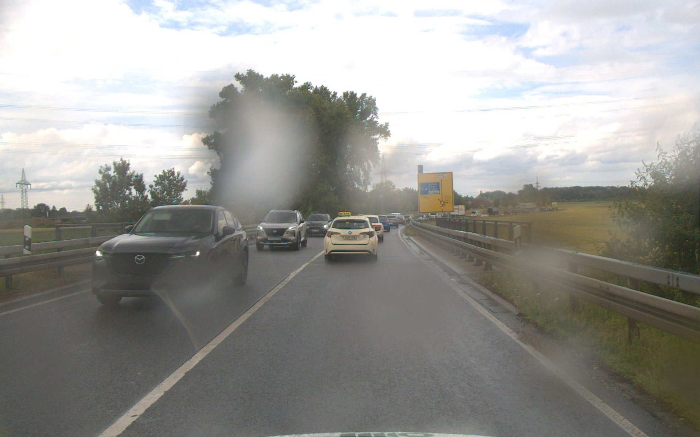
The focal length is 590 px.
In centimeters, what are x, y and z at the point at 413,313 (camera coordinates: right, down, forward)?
(92, 149, 935)

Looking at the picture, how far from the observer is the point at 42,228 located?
11813mm

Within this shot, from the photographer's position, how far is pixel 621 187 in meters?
10.6

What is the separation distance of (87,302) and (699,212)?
10.2m

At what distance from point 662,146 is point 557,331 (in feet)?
12.4

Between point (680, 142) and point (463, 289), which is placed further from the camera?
point (463, 289)

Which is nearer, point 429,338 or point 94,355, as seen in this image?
point 94,355

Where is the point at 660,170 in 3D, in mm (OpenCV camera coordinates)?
(4665, -645, 9010)

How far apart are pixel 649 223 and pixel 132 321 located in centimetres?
765

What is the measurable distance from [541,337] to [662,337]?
1378mm

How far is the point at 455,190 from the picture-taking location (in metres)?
68.5

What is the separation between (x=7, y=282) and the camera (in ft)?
40.1

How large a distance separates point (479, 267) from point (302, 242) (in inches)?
485

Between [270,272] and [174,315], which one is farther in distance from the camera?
[270,272]

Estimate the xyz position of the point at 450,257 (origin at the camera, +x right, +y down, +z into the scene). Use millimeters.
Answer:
(3141, 1349, 19577)

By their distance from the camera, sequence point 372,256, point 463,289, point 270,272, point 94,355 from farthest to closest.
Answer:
1. point 372,256
2. point 270,272
3. point 463,289
4. point 94,355

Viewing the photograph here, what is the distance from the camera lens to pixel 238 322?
28.0 ft

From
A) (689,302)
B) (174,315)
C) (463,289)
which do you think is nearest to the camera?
(689,302)

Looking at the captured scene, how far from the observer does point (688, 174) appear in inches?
338

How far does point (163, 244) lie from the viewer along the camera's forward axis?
1025 cm

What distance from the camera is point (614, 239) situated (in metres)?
11.1

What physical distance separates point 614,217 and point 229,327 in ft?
23.9

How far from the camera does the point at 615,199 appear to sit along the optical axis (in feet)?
35.6
